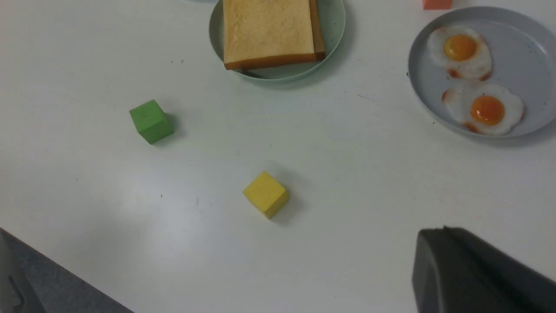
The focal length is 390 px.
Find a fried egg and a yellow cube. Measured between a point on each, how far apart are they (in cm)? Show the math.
Fried egg: pixel (458, 48), depth: about 49.8 cm
Yellow cube: pixel (265, 192), depth: about 43.1 cm
Gap across the image: about 29.7 cm
Depth gap = 49.8 - 43.1 = 6.7 cm
Total distance = sqrt(gap across the image^2 + depth gap^2) = sqrt(29.7^2 + 6.7^2) = 30.4 cm
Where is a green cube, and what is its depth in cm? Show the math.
Location: (153, 126)
Edge pixels: (142, 104), (160, 139)
Span in pixels = sqrt((160 - 142)^2 + (139 - 104)^2) = 39 px
Physical span: about 4.8 cm
Distance from the camera = focal length * physical span / span in pixels = 390 * 4.8 / 39 = 48.0 cm
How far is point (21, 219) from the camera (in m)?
0.490
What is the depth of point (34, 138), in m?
0.533
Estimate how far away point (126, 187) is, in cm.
49.1
